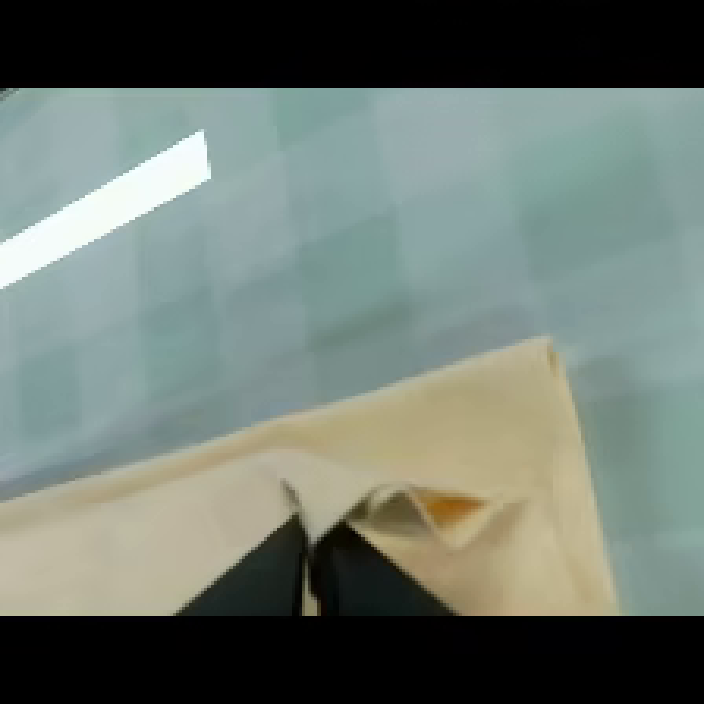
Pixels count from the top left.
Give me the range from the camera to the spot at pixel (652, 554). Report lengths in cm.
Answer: ~19.1 centimetres
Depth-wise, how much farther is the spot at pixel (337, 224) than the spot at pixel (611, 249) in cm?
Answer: ~4.8 centimetres
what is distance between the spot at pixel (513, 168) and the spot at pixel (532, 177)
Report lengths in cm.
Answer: ~0.7 centimetres
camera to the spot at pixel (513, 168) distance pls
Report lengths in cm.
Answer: ~22.1 centimetres
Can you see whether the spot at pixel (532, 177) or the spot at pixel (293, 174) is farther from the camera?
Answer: the spot at pixel (293, 174)
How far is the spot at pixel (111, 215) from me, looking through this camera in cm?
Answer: ~31.5 centimetres
